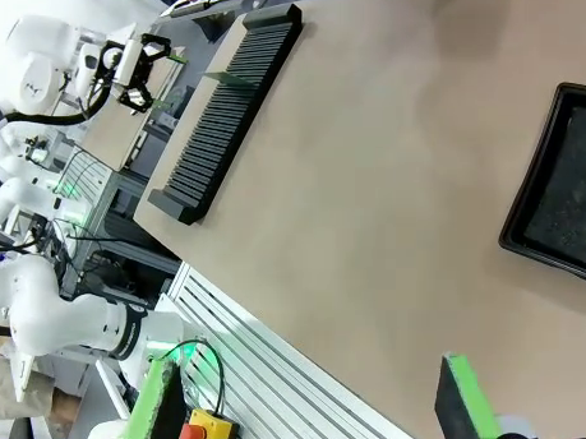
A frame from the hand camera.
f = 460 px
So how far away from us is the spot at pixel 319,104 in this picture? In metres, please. 0.734
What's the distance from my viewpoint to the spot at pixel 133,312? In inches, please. 37.6
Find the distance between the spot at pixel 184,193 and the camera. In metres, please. 0.892
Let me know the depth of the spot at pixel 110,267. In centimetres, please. 252.9
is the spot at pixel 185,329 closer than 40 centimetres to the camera No
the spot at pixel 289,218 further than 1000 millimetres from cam No
